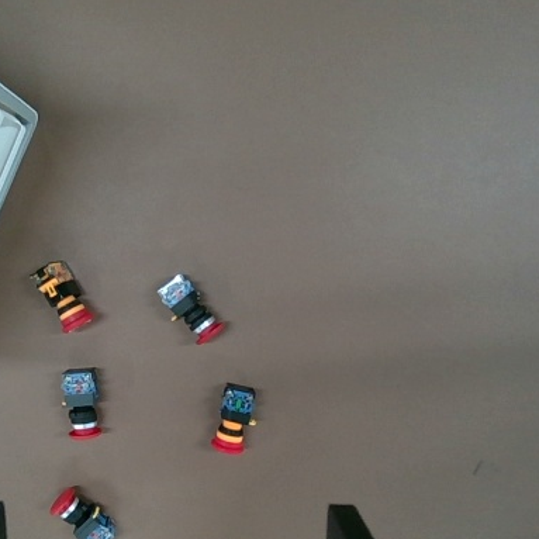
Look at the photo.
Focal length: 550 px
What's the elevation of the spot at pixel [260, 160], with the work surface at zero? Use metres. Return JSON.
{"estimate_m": 0.000}
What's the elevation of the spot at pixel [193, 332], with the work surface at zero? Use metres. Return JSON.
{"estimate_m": 0.025}
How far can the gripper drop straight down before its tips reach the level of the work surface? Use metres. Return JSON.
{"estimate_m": 0.468}
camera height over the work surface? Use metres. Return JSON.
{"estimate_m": 0.620}
